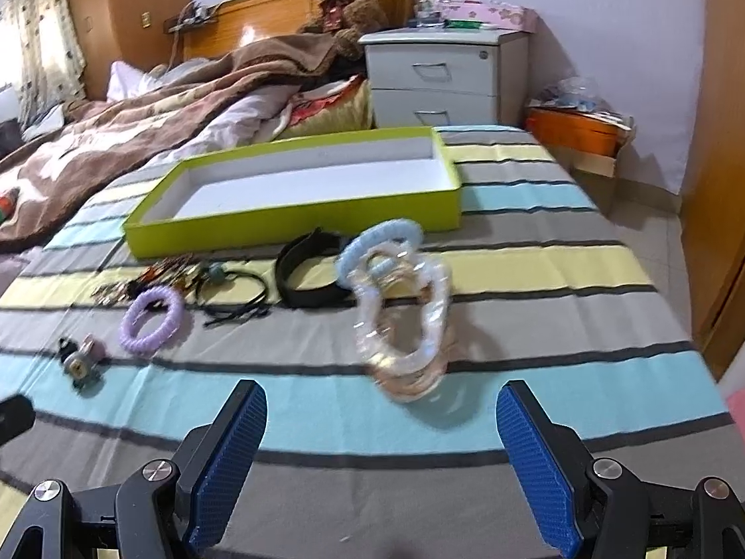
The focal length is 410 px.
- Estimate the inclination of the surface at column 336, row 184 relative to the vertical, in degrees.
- 89°
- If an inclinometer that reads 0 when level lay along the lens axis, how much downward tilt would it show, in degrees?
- 38°
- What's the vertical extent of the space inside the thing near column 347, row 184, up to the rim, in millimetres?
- 31 millimeters
